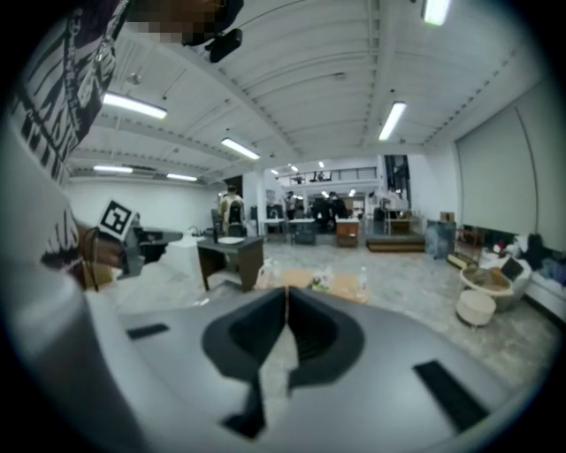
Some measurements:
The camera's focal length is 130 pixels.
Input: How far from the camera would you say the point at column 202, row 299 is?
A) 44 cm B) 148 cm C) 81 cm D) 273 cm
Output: B)
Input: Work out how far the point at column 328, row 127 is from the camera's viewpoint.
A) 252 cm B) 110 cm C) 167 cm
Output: A)
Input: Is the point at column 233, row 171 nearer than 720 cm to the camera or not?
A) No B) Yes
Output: B)
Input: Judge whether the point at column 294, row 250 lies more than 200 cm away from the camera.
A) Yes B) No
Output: A)
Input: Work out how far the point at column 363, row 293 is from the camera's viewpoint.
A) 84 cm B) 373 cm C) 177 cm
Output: A)
